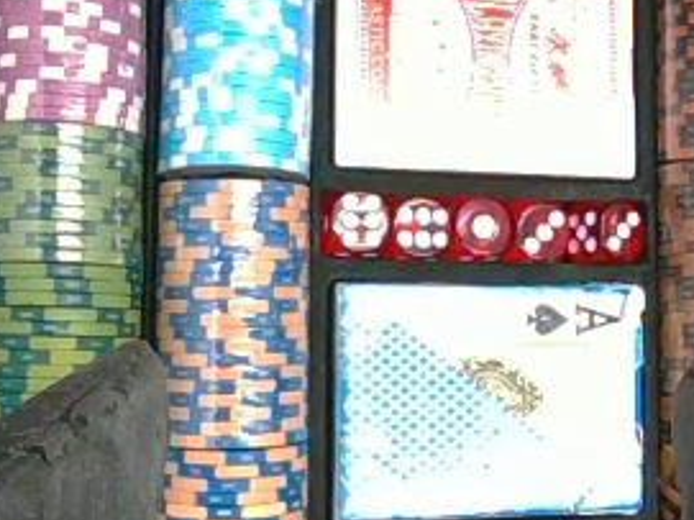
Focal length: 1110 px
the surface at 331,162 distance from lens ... 30.5cm.
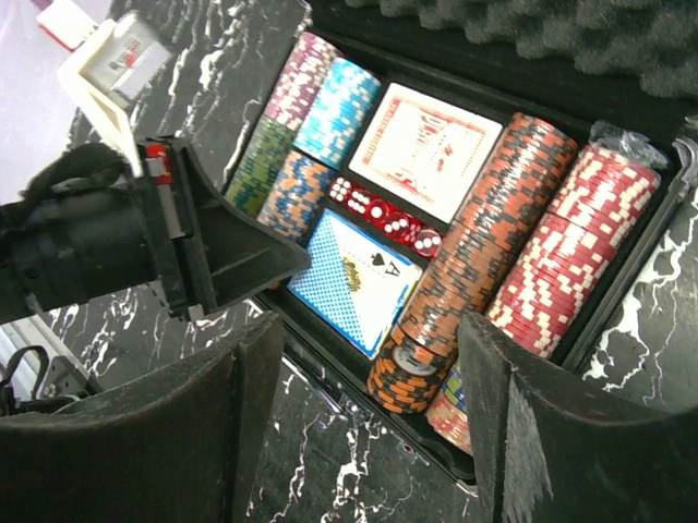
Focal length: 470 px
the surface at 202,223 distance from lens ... 28.1cm.
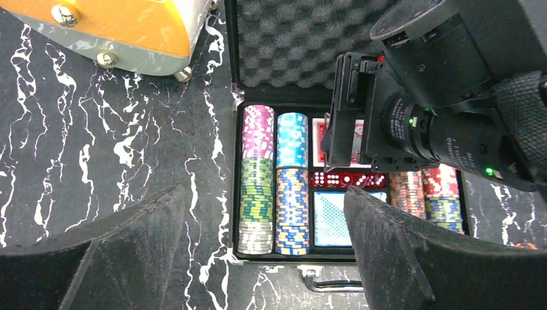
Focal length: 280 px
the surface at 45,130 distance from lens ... 37.7cm.
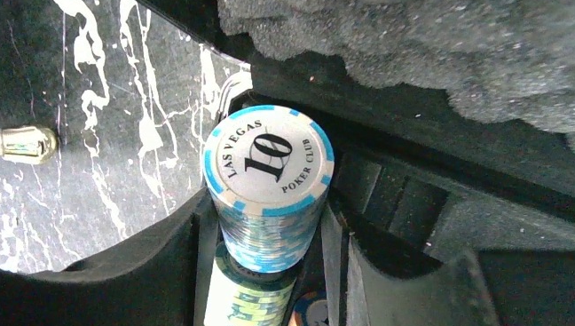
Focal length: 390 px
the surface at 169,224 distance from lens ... 10.3cm.
